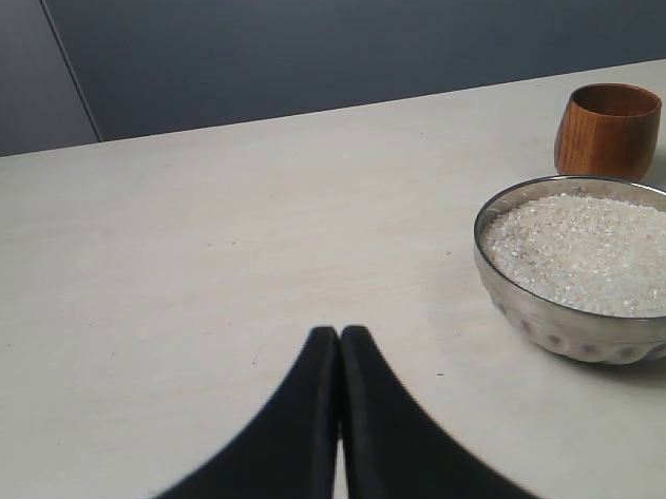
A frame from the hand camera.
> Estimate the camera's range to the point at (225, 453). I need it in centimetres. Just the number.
7.1
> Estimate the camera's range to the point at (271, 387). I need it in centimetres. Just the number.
32.8
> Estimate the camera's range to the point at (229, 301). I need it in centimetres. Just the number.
39.6
